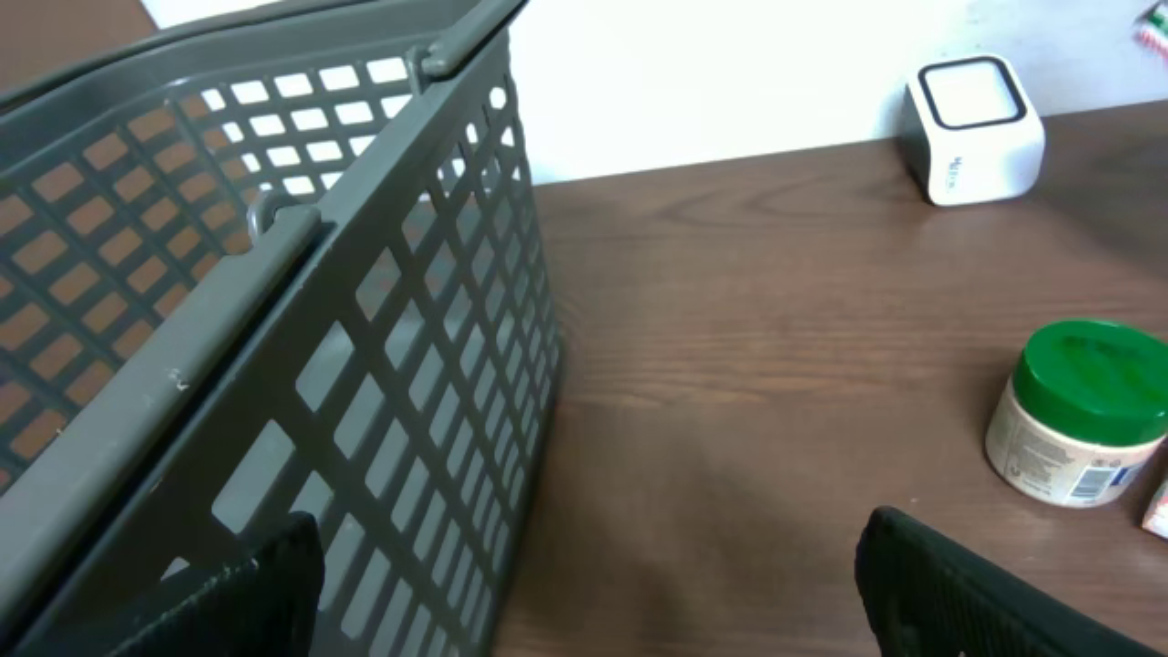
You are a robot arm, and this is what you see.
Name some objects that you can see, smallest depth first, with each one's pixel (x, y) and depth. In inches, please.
1. gray plastic basket: [276, 263], 4.9 in
2. jar with green lid: [1083, 407], 10.9 in
3. white object: [1037, 460], 12.2 in
4. white cube device: [969, 132], 18.9 in

